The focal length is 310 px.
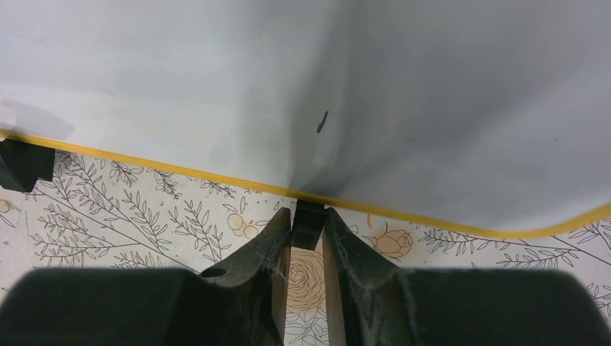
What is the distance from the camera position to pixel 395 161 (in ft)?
0.489

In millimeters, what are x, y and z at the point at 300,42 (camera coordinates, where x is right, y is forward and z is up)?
(-3, 115, 50)

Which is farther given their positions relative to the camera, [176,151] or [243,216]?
[243,216]

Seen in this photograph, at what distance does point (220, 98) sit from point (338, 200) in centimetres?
7.5

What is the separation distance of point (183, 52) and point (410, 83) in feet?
0.300

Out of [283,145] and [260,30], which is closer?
[260,30]

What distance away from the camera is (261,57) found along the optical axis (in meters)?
0.120

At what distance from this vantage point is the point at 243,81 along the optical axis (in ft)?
0.418

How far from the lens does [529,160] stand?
5.88 inches

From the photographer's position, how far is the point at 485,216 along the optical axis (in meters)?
0.161

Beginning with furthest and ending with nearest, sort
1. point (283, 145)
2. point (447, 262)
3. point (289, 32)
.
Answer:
point (447, 262)
point (283, 145)
point (289, 32)

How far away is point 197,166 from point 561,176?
18.0 centimetres

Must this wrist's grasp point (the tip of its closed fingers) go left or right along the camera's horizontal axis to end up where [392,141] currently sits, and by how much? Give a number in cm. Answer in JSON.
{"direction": "right", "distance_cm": 3.9}

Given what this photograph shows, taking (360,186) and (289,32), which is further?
(360,186)

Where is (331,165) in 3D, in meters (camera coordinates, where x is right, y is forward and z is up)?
(0.011, 0.150, 0.005)

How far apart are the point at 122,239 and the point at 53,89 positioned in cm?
8.8

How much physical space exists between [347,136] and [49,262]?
0.195 m

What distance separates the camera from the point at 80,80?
0.135m

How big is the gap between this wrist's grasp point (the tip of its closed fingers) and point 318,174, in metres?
0.021

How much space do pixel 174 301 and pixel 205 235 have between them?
153mm

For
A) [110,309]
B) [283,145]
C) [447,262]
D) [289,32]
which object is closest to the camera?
[110,309]

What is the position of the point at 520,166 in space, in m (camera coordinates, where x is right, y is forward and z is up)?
(0.104, 0.151, 0.005)

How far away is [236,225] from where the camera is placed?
175 mm

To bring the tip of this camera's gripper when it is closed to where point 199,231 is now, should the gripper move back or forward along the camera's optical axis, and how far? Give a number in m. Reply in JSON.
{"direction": "forward", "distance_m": 0.028}

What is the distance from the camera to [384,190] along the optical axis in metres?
0.158

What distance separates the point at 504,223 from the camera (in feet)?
0.532

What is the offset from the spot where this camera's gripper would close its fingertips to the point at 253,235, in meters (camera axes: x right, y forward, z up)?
(-0.030, 0.026, -0.015)
